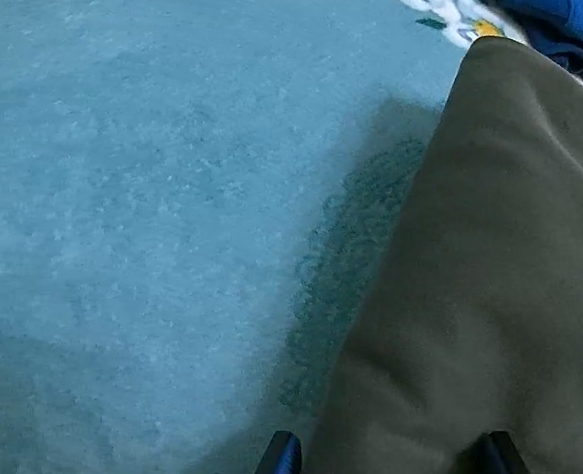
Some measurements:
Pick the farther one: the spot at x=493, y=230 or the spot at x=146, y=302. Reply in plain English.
The spot at x=146, y=302 is the farther one.
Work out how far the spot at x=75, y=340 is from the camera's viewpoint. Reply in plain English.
I'd say 0.131 m.
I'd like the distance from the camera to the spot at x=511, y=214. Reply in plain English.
Approximately 0.117 m.
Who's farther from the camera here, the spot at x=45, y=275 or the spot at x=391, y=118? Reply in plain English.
It's the spot at x=391, y=118.
